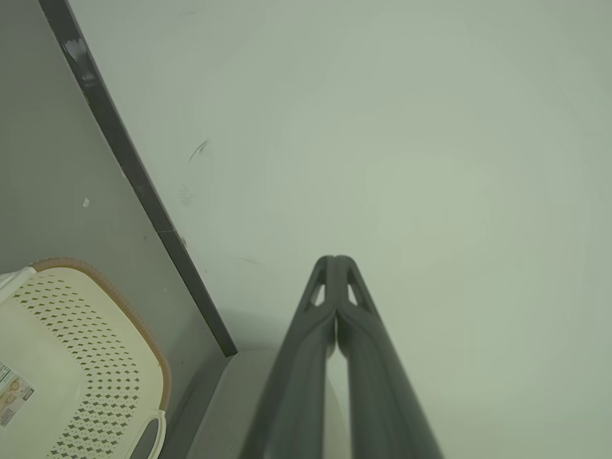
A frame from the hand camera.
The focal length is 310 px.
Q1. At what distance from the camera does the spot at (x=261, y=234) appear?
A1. 65.8 centimeters

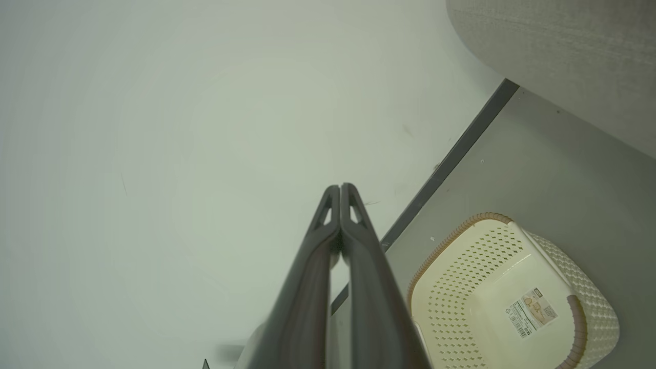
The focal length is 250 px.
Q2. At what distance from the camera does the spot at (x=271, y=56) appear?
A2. 47.2 centimeters

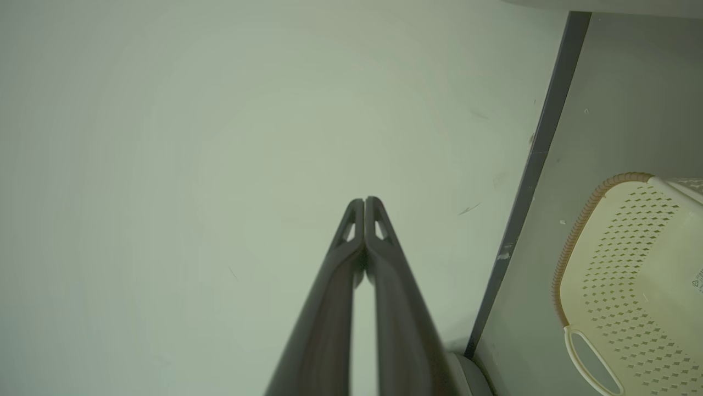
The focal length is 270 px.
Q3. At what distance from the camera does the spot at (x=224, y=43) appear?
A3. 42.0 centimeters

